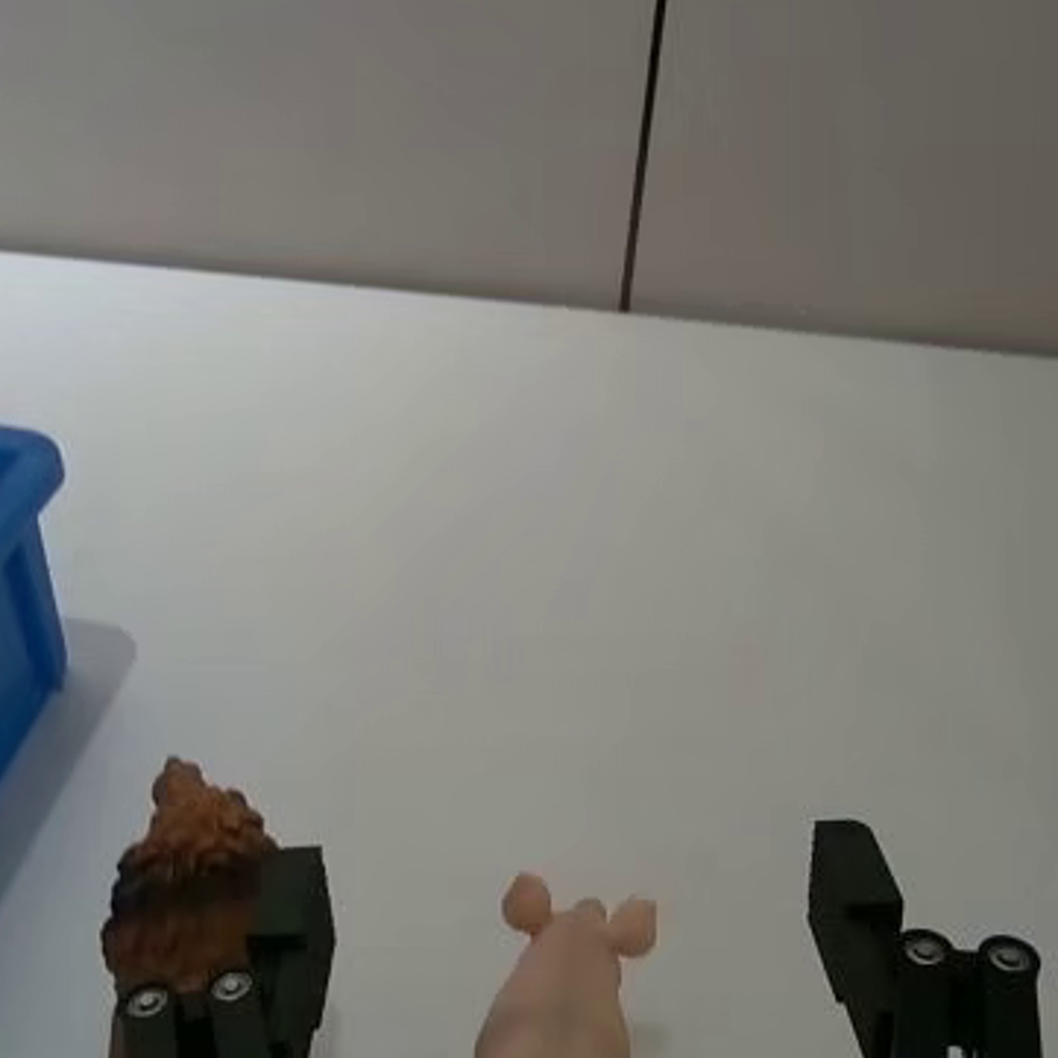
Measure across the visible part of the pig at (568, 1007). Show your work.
Actual size ≈ 2.3 cm
Endpoints: (500, 996), (621, 1017)
Size in pixels = √((621 - 500)² + (1017 - 996)²) = 123 px
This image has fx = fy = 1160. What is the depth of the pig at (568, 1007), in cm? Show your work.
Distance from the camera = focal length · actual size / size in pixels = 1160 · 2.3 / 123 = 21.7 cm
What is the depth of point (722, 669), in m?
0.354
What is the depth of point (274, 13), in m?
0.473
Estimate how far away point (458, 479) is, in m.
0.422
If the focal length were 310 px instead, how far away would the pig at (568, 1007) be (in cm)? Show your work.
Distance from the camera = focal length · actual size / size in pixels = 310 · 2.3 / 123 = 5.8 cm
